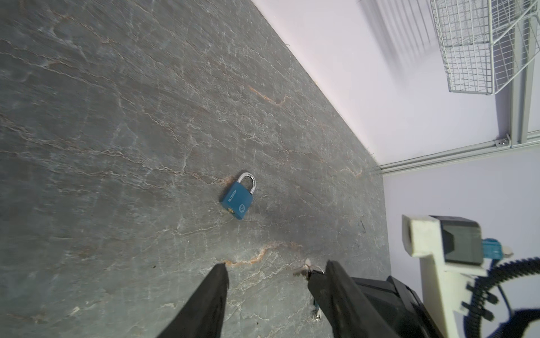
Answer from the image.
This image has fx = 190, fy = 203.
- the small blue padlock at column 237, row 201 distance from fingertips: 17 cm
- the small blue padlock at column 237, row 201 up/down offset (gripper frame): down 7 cm
